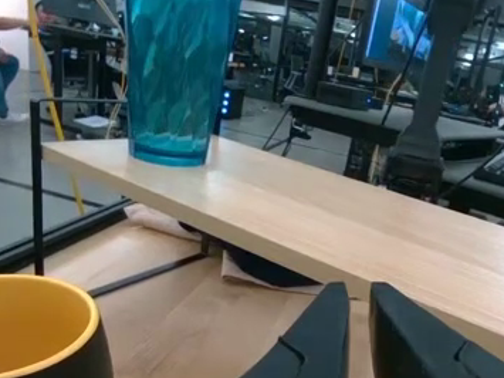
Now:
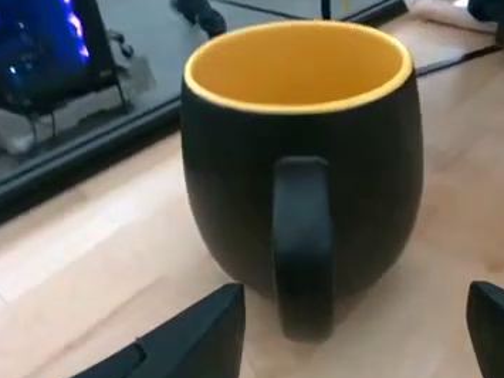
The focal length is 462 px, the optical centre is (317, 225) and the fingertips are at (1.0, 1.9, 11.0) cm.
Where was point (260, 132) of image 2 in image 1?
out of view
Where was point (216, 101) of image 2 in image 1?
out of view
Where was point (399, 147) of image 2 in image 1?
out of view
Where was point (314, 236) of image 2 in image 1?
out of view
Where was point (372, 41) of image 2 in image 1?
[62, 293]
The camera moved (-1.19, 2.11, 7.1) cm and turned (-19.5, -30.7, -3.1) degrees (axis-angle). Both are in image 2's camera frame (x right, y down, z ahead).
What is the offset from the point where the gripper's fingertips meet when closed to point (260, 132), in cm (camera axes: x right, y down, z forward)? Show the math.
Match in image 1: out of view, so can't triangulate
Estimated depth ≈ 14.7 cm
Right of the camera = (x - centre x) × depth / focal length = (260 - 317) × 14.7 / 462 = -1.8 cm
Down from the camera = (y - centre y) × depth / focal length = (132 - 225) × 14.7 / 462 = -3.0 cm
Offset = (right, down, depth) - fingertips = (-1.8, -3.0, 14.7) - (1.0, 1.9, 11.0) = (-2.8, -4.9, 3.7) cm
Between the fingers? no
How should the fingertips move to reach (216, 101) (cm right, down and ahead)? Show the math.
Match in image 1: out of view, so can't triangulate
Estimated depth ≈ 15.0 cm
Right of the camera = (x - centre x) × depth / focal length = (216 - 317) × 15.0 / 462 = -3.3 cm
Down from the camera = (y - centre y) × depth / focal length = (101 - 225) × 15.0 / 462 = -4.0 cm
Offset = (right, down, depth) - fingertips = (-3.3, -4.0, 15.0) - (1.0, 1.9, 11.0) = (-4.3, -5.9, 4.0) cm
Between the fingers? no
